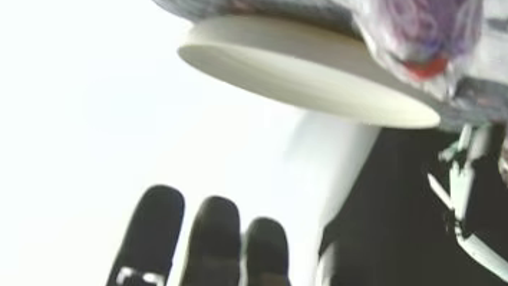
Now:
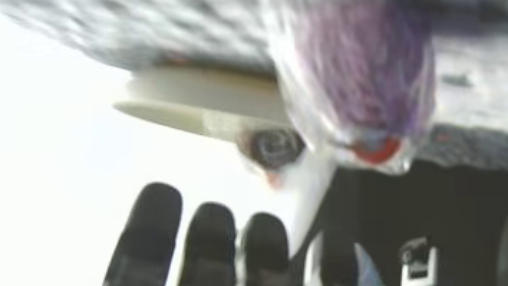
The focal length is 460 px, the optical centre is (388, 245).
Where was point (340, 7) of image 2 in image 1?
out of view
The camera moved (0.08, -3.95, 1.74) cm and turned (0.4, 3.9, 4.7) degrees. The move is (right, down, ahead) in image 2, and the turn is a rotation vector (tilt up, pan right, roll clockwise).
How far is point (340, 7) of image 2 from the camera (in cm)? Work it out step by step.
Same point in image 1: out of view, so can't triangulate
Depth by eye ~ 15.2 cm
